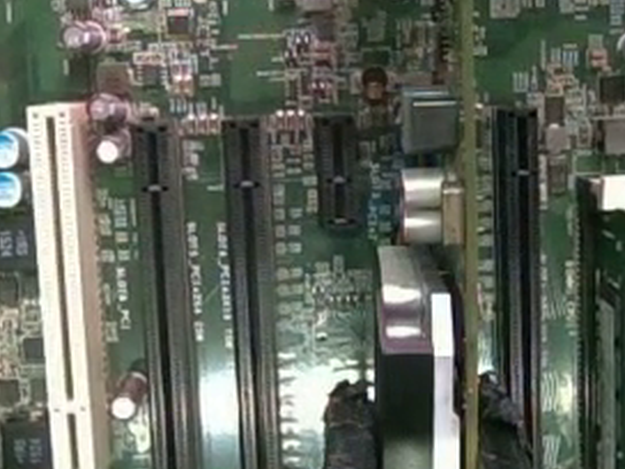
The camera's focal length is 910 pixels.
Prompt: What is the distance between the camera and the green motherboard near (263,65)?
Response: 8.1 inches.

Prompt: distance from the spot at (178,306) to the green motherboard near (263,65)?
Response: 2.3 inches.

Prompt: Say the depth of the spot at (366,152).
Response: 8.2 inches.

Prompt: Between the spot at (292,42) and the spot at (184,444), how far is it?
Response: 3.8 inches.

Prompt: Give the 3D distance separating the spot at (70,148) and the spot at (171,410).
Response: 2.6 inches.

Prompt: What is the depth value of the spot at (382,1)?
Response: 7.9 inches.

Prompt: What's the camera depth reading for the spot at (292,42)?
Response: 8.0 inches.

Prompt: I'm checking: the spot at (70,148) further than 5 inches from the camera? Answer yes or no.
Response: Yes.

